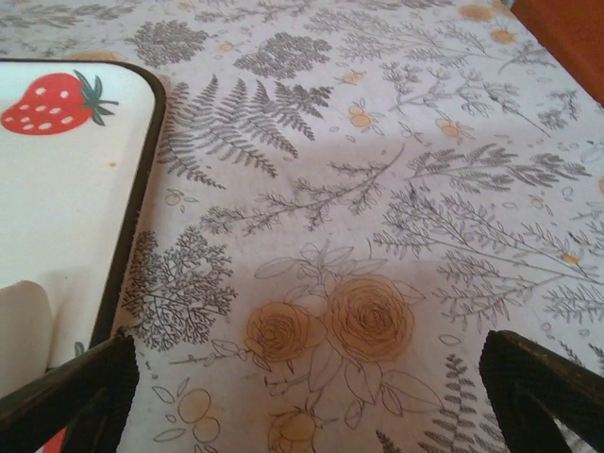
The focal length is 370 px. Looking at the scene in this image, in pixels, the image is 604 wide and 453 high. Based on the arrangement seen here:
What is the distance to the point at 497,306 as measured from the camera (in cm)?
16.8

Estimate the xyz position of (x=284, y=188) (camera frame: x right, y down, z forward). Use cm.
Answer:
(-1.0, -2.3, 20.1)

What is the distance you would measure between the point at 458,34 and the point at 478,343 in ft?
0.840

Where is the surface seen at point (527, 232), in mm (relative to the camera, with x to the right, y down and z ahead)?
(117, 1, 191)

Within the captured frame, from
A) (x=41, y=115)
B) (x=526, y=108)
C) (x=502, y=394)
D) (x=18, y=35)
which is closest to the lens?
(x=502, y=394)

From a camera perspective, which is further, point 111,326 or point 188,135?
point 188,135

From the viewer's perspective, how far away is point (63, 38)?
27.1 centimetres

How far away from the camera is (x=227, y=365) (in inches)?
5.85

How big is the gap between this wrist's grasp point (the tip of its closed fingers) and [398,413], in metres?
0.069

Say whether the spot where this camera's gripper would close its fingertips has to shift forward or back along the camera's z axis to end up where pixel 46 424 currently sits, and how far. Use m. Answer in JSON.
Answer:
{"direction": "back", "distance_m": 0.032}

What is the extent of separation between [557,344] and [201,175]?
19.1 cm

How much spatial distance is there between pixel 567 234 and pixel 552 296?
0.041 metres

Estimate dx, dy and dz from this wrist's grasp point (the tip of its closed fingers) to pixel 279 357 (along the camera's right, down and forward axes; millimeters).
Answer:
(-12, 20, 56)

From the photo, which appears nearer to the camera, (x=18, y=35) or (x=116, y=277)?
(x=116, y=277)

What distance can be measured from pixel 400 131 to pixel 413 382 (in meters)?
0.149

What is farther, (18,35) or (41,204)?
(18,35)

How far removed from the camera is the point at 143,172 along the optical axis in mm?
186

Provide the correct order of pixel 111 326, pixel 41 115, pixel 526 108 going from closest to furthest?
pixel 111 326 < pixel 41 115 < pixel 526 108

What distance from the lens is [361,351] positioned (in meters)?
0.154

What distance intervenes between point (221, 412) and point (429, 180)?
0.519 feet

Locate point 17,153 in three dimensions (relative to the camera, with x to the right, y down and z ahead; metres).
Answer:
(-0.160, -0.043, 0.204)

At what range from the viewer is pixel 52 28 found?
0.276 metres

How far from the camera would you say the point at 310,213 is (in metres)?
0.192

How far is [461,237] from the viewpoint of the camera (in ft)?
0.617

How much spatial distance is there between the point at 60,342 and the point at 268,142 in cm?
14.4

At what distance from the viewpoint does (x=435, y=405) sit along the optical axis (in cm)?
14.4

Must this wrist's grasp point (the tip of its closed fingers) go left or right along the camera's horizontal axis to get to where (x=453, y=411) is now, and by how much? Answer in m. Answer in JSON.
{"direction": "right", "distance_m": 0.057}
